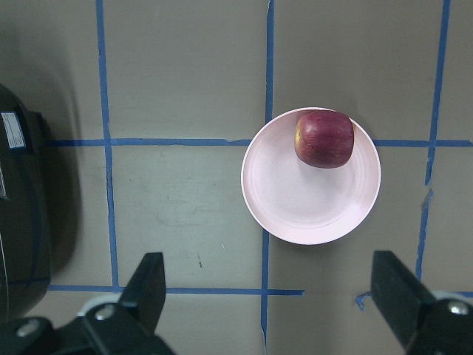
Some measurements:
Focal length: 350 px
To reach the apple, what x, y, z offset in millimeters should be added to the fingertip position? Axes are the camera's: x right, y down, z forward.
(89, -85, 269)
